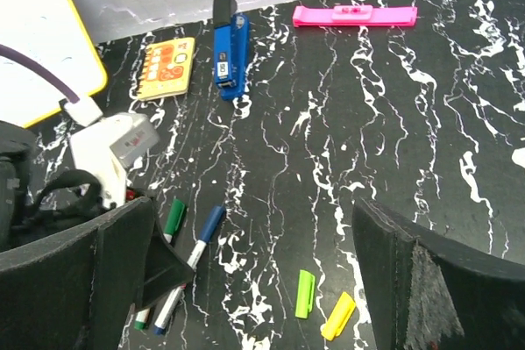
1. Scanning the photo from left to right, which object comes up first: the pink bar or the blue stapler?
The blue stapler.
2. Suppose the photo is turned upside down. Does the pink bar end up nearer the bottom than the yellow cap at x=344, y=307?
Yes.
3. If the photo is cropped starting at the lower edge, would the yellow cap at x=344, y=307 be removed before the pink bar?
Yes.
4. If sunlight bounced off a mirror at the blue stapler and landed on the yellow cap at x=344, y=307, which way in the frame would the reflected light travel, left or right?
Right.
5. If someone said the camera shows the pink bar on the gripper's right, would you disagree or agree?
Agree.
